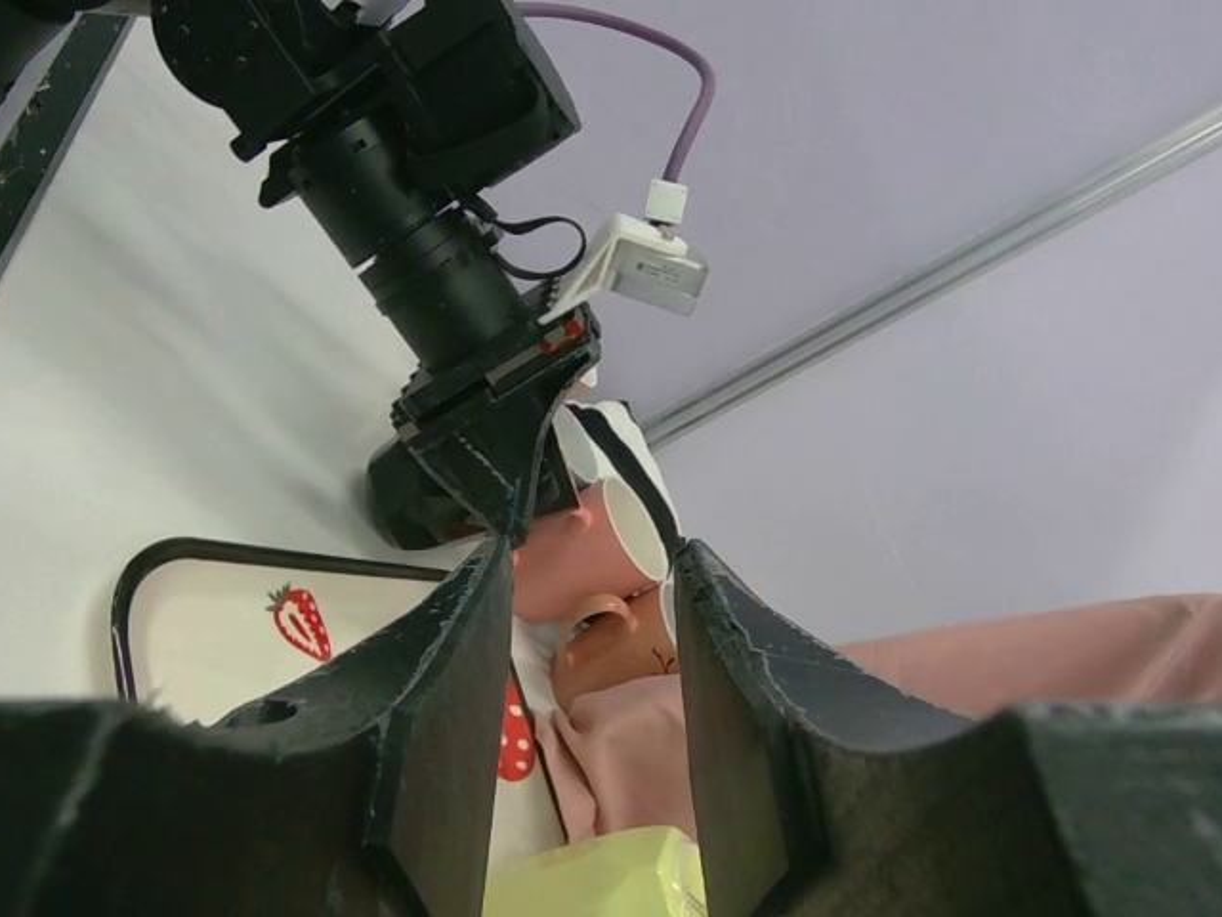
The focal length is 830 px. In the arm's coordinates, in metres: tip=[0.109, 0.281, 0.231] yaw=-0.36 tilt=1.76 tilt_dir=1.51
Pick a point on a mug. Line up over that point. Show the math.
Mug: pixel (590, 553)
Going straight down, the gripper lands: left of the image
Gap right in the image ≈ 0.199 m
Gap up in the image ≈ 0.318 m
Image right, in the arm's axes = (cos(yaw), sin(yaw)) = (cos(-0.36), sin(-0.36)) = (0.936, -0.352)
Image up, in the arm's axes = (-sin(yaw), cos(yaw)) = (0.352, 0.936)
Move = gap right * image right + gap up * image up = 0.199 * (0.936, -0.352) + 0.318 * (0.352, 0.936) = (0.298, 0.228) m
New position = tip + move = (0.109, 0.281) + (0.298, 0.228) = (0.407, 0.509) m
Distance to move = sqrt(0.298^2 + 0.228^2) = 0.375 m
Lined up already (within 0.02 m)? 0.375 >= 0.02, so no
